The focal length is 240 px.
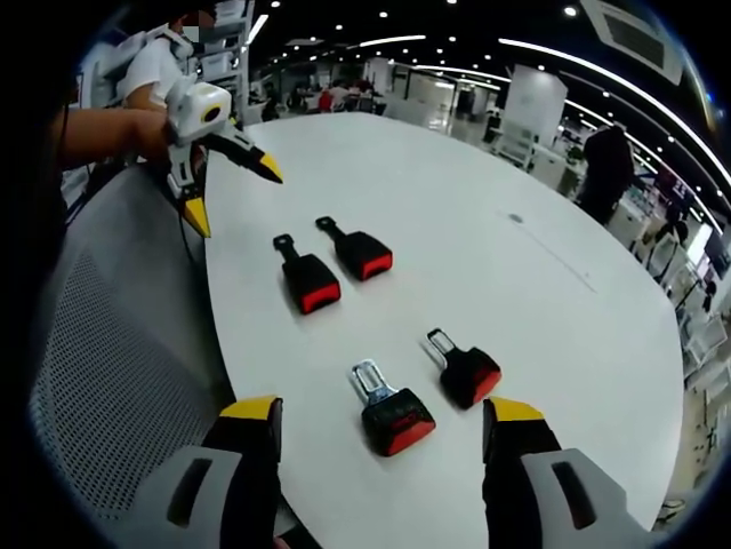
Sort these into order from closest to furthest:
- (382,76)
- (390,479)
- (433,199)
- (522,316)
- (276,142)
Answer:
1. (390,479)
2. (522,316)
3. (433,199)
4. (276,142)
5. (382,76)

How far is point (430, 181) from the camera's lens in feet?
1.887

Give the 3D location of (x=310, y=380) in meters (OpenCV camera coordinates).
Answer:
(-0.061, 0.094, 0.216)

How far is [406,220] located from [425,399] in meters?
0.311

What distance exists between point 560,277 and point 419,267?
11.62 inches

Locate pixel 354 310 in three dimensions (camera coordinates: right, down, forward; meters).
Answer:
(-0.021, 0.032, 0.280)

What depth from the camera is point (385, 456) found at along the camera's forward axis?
0.561 ft

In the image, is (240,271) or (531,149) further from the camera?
(531,149)

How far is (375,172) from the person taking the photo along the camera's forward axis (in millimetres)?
585

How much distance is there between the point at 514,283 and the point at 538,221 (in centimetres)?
31.9

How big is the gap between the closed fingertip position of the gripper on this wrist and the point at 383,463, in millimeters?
103

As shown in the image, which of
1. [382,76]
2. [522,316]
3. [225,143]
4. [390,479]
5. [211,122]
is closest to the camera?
[390,479]

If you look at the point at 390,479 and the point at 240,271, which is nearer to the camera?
the point at 390,479

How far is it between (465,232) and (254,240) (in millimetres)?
369

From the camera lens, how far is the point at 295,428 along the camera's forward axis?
18.2 cm

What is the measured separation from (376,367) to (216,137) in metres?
0.339

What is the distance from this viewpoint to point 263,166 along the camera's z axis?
0.814 feet

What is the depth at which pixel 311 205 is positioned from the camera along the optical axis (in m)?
0.438

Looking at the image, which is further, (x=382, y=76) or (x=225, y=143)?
(x=382, y=76)

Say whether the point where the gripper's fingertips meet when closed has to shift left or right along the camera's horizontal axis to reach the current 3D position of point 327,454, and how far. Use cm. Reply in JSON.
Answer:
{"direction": "left", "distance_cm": 4.3}

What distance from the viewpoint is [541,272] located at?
365 mm

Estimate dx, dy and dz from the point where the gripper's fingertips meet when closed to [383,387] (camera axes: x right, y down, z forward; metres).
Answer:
(0.006, 0.037, 0.090)

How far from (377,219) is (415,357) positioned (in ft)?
0.861

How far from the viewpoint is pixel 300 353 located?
0.235 metres

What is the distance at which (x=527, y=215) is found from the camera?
523mm

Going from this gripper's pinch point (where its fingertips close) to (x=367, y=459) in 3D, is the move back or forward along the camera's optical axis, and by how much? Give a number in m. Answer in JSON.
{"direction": "forward", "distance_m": 0.043}

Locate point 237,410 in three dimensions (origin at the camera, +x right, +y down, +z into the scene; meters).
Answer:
(-0.056, 0.052, 0.078)
